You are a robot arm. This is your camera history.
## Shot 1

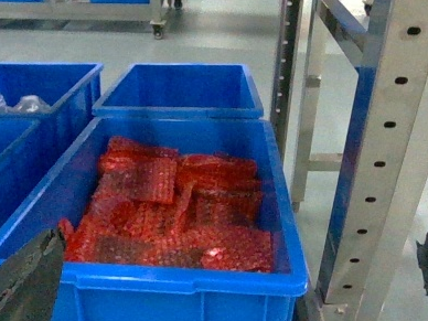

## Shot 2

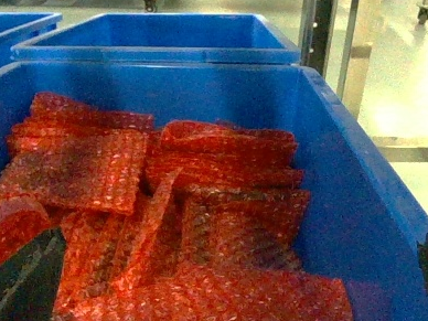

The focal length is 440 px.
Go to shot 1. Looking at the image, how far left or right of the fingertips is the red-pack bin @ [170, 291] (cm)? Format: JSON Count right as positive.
{"right_cm": -4}
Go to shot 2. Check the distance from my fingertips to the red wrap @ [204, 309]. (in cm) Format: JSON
{"value_cm": 16}
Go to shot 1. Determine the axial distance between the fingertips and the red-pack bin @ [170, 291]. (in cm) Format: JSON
{"value_cm": 23}
